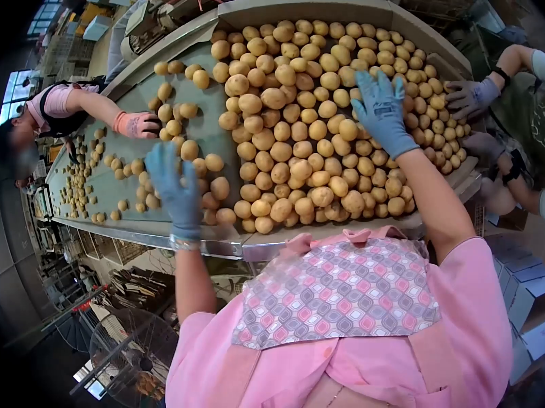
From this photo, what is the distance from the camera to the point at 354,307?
0.19m

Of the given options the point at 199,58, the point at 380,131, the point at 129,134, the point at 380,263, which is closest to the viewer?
the point at 380,263

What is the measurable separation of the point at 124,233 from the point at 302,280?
2.249 ft

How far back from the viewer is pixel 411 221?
16.70 inches

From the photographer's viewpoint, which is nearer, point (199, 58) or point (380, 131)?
point (380, 131)

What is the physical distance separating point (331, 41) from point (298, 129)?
244 mm

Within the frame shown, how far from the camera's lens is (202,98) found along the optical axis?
1.413 ft

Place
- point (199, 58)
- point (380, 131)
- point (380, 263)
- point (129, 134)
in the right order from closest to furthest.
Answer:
point (380, 263)
point (380, 131)
point (199, 58)
point (129, 134)

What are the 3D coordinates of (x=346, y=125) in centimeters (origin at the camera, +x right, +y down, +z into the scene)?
(15.0, -16.3, 39.0)

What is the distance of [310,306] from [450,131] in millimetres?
576

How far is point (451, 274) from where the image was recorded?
18.8 centimetres

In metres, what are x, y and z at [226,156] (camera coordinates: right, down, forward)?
(-0.105, -0.109, 0.464)

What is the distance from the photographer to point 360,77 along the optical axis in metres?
0.36

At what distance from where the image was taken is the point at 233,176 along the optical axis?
475 millimetres

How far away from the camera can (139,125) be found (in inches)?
17.41

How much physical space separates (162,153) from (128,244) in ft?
3.89

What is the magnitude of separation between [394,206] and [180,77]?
24.38 inches

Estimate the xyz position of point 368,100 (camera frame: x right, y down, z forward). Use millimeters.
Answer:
(188, -210, 350)

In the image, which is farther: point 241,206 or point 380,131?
point 241,206

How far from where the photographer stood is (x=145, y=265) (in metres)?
2.23

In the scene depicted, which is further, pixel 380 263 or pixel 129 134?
pixel 129 134

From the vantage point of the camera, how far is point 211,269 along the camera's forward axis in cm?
100.6

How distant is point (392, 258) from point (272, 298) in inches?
6.42
